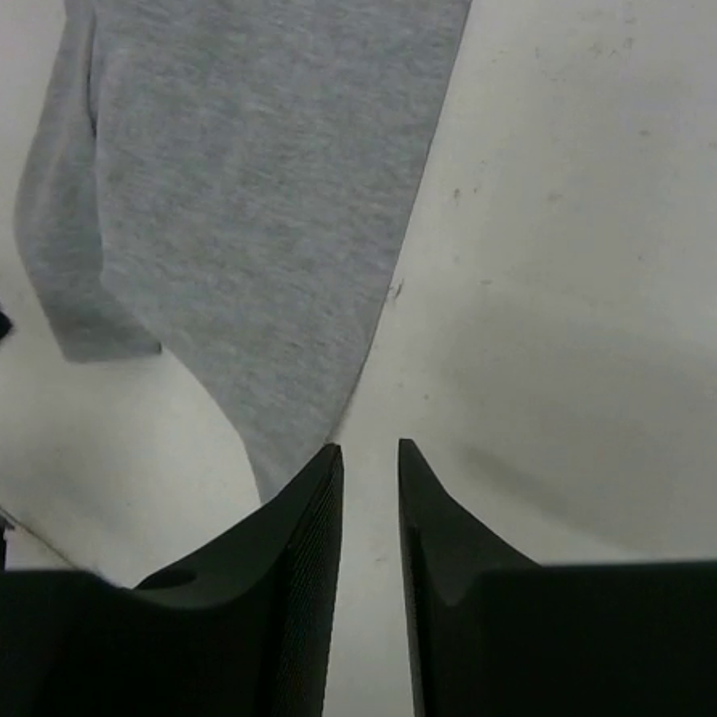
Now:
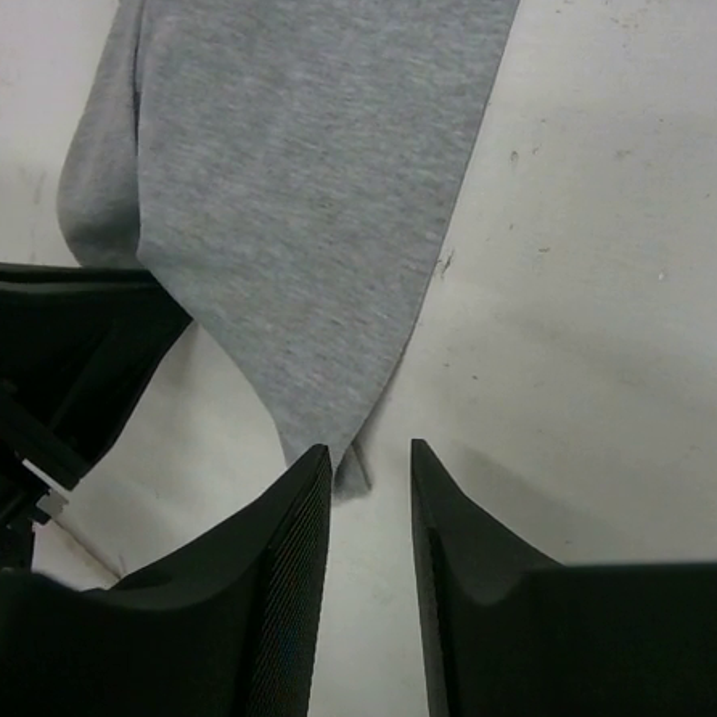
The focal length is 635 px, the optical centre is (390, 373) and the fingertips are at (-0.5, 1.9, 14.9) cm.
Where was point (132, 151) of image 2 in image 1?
[91, 180]
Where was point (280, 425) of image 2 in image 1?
[247, 442]
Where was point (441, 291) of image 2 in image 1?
[393, 317]
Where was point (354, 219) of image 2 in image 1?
[310, 247]
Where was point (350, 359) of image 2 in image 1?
[310, 380]
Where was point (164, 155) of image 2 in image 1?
[123, 185]
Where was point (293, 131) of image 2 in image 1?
[248, 161]
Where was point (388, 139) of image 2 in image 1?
[339, 171]
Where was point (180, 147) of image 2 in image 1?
[139, 177]
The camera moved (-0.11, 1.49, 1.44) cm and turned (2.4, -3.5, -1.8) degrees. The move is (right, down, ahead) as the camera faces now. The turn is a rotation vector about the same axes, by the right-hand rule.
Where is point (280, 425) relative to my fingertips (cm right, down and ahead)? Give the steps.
In image 1: (247, 442)
Lens distortion: small
With the camera's turn undone = (247, 442) rotated by (-2.4, 3.5, 1.8) degrees = (284, 464)
Disparity in y = 464 - 425 = 39 px
Pixels from centre = 464 - 373 = 91 px
Depth = (focal length · move down - pixels from centre · move ahead) / disparity = (635 · 1.49 - 91 · 1.44) / 39 = (946.15 - 131.04) / 39 = 815.11 / 39 = 20.9 cm
Right of the camera = (x - centre x) · depth / focal length = (280 - 390) · 20.9 / 635 = -3.6 cm
Down from the camera = (y - centre y) · depth / focal length = (425 - 373) · 20.9 / 635 = 1.7 cm
From the fingertips = (right, down, depth) - fingertips = (-3.6, 1.7, 20.9) - (-0.5, 1.9, 14.9) = (-3.1, -0.2, 6.0) cm
If I closed now, would that point be between the fingertips? no
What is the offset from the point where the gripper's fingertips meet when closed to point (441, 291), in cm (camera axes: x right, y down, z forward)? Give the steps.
In image 1: (393, 317)
Lens distortion: small
With the camera's turn undone = (393, 317) rotated by (-2.4, 3.5, 1.8) degrees = (433, 344)
Disparity in y = 344 - 291 = 53 px
Pixels from centre = 344 - 373 = -29 px
Depth = (focal length · move down - pixels from centre · move ahead) / disparity = (635 · 1.49 - (-29) · 1.44) / 53 = (946.15 - (-41.76)) / 53 = 987.91 / 53 = 18.6 cm
Right of the camera = (x - centre x) · depth / focal length = (441 - 390) · 18.6 / 635 = 1.5 cm
Down from the camera = (y - centre y) · depth / focal length = (291 - 373) · 18.6 / 635 = -2.4 cm
From the fingertips = (right, down, depth) - fingertips = (1.5, -2.4, 18.6) - (-0.5, 1.9, 14.9) = (2.0, -4.3, 3.7) cm
If I closed now, would that point be between the fingertips? no
